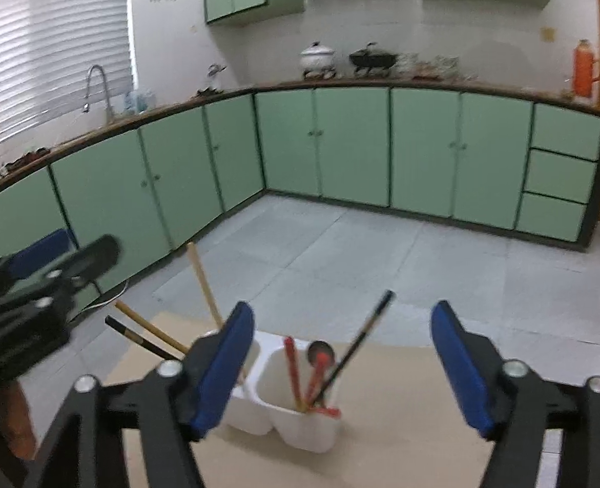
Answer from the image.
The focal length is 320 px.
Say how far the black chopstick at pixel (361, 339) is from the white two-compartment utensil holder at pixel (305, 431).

11.9 cm

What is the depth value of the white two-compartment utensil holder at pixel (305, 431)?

26.8 cm

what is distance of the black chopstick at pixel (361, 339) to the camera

24.4 cm

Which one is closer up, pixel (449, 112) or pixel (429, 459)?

pixel (429, 459)

